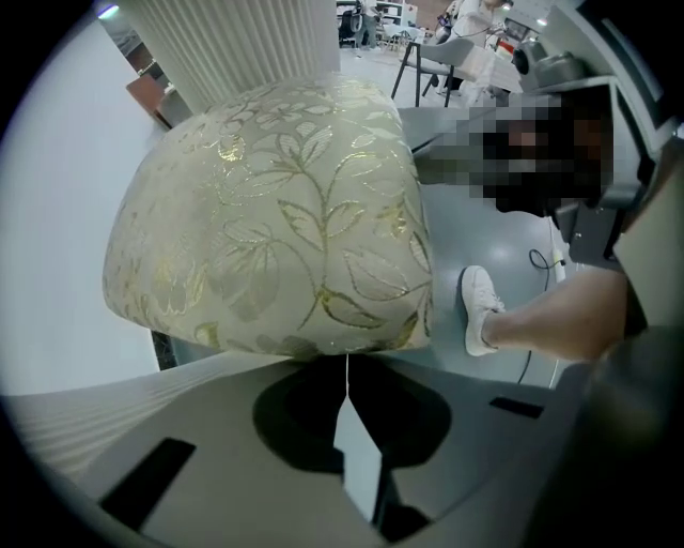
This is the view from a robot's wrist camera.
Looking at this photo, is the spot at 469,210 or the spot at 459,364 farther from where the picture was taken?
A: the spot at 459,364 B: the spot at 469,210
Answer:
B: the spot at 469,210
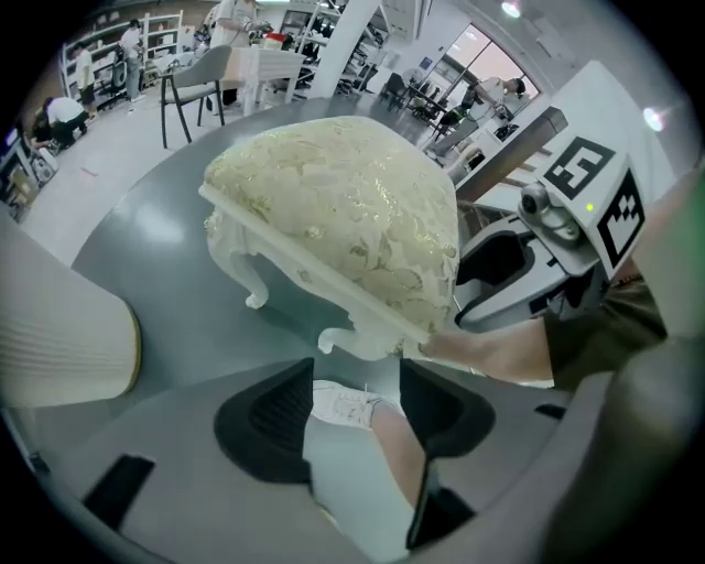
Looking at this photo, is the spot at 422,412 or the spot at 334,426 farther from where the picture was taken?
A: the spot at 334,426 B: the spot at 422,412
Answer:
A: the spot at 334,426
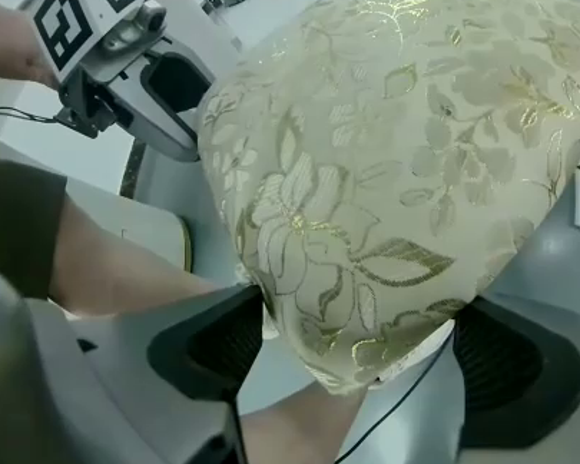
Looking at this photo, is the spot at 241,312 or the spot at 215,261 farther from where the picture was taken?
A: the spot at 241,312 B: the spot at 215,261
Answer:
B: the spot at 215,261
